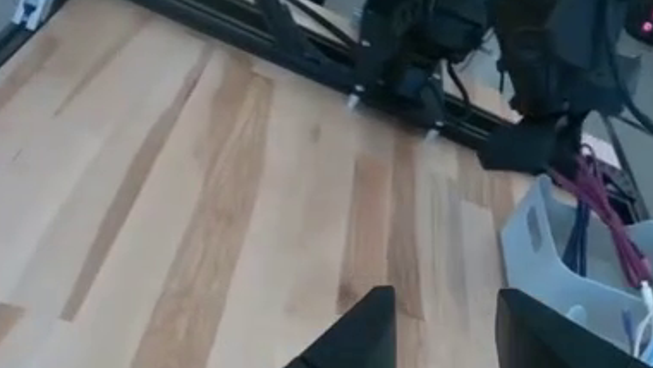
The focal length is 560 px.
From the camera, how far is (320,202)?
542mm

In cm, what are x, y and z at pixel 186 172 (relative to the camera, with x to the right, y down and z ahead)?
(-12.2, -0.9, 51.2)

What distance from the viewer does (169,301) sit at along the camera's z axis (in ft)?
1.375

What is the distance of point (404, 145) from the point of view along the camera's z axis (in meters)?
0.653

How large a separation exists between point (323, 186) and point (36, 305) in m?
0.266

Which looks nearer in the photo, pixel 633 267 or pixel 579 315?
pixel 579 315

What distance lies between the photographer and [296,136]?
1.961ft

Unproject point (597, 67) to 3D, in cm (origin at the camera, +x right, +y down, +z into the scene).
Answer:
(21.8, -9.4, 43.1)

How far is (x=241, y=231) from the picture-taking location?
1.595 feet

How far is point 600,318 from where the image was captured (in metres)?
0.478

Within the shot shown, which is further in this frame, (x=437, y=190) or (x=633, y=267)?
(x=437, y=190)

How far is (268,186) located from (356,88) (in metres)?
0.189

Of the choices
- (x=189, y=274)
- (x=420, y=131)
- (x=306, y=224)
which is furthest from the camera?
(x=420, y=131)

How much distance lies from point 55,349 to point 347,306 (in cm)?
21.3

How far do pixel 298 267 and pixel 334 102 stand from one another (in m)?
0.250

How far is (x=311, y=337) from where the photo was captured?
43.6 cm

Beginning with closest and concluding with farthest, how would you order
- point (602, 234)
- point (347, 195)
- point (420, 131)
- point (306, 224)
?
point (306, 224), point (347, 195), point (602, 234), point (420, 131)

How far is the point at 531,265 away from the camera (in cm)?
51.8

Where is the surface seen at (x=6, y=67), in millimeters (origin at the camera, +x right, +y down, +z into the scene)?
(-278, -100, 527)

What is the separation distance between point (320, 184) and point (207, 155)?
0.361 ft

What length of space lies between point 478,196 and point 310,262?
246mm

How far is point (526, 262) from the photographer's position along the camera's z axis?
529 mm

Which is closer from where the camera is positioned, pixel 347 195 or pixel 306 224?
pixel 306 224
